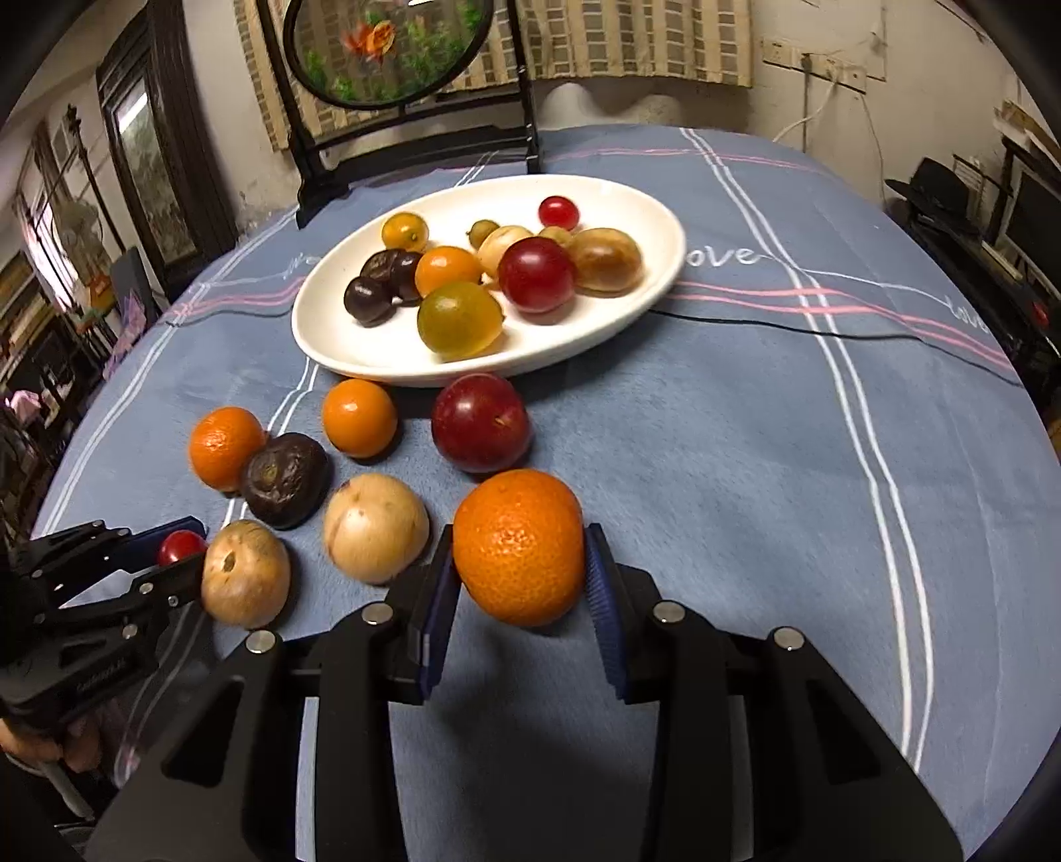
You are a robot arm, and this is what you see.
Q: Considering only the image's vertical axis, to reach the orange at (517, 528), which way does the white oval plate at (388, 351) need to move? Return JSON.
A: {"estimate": "down"}
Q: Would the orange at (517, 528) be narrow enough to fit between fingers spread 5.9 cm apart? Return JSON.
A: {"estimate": true}
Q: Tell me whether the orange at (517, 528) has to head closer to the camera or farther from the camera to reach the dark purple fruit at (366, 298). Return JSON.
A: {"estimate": "farther"}
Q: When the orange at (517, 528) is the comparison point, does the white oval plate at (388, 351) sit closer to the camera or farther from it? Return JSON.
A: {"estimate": "farther"}
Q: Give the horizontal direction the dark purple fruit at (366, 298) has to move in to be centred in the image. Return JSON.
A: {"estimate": "right"}
